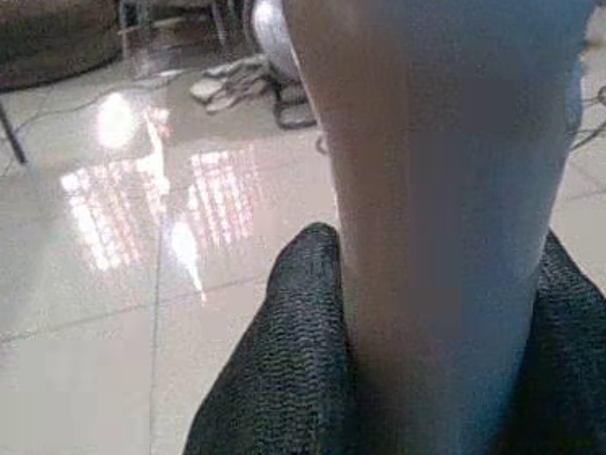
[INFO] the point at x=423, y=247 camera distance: 0.06 metres
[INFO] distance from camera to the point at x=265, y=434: 0.06 metres
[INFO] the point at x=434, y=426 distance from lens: 0.07 metres
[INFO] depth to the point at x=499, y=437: 0.07 metres
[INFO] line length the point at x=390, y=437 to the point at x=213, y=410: 0.02 metres
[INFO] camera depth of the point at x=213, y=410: 0.07 metres
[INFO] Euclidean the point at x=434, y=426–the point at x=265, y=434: 0.02 metres
